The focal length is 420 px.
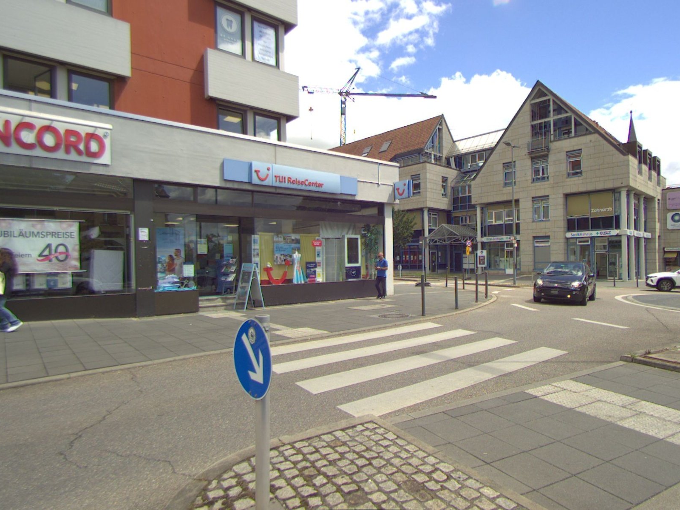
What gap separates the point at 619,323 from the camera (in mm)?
9276

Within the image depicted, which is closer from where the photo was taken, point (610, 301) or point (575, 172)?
point (610, 301)

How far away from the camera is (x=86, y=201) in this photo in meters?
10.6

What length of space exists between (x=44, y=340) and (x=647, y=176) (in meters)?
44.3

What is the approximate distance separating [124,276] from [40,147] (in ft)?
12.5

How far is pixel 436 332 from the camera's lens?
8178 millimetres

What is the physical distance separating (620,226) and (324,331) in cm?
3187

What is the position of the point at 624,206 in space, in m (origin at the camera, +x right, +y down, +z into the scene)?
(23.37, -3.85, 32.87)

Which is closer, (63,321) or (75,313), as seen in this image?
(63,321)

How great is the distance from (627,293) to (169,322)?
1927cm

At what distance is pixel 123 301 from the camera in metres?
11.0

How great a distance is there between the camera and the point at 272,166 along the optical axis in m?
13.2

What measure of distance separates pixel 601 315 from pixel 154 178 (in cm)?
1223

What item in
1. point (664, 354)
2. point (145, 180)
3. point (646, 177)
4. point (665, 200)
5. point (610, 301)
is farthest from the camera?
point (665, 200)

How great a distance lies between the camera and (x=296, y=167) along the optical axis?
13.7 m

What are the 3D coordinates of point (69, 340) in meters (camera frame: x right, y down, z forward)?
(-4.83, 1.47, 7.84)

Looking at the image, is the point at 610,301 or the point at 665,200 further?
the point at 665,200

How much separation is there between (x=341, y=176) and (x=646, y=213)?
3625cm

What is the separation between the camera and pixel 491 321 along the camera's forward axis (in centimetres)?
957

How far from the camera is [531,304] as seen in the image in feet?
42.1

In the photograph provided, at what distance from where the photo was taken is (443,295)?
1564cm

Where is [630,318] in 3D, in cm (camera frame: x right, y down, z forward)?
(727, 154, 1001)

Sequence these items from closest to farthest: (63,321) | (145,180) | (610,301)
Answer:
(63,321) < (145,180) < (610,301)
